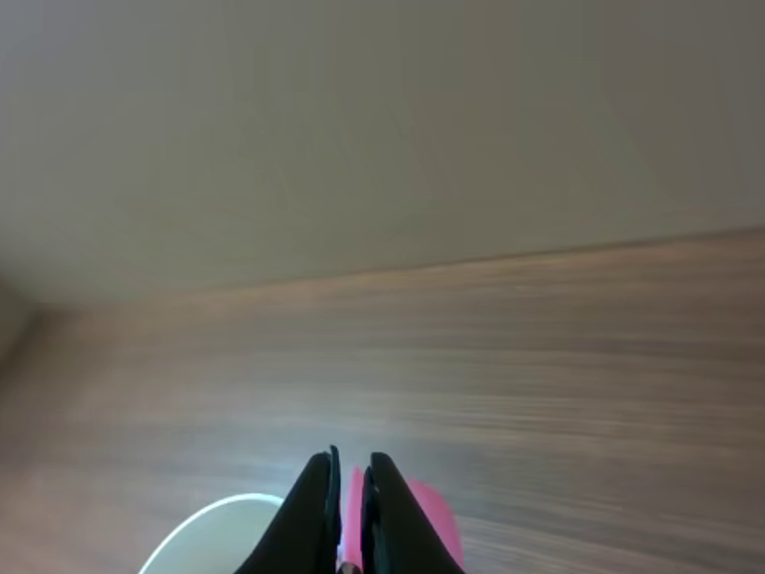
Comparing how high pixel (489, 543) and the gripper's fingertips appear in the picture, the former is lower.
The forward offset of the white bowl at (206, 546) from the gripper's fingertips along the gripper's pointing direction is 17.4 centimeters.
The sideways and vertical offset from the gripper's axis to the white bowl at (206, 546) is 9.8 centimeters to the left and 23.5 centimeters down.
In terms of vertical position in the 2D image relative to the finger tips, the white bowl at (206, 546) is further down.
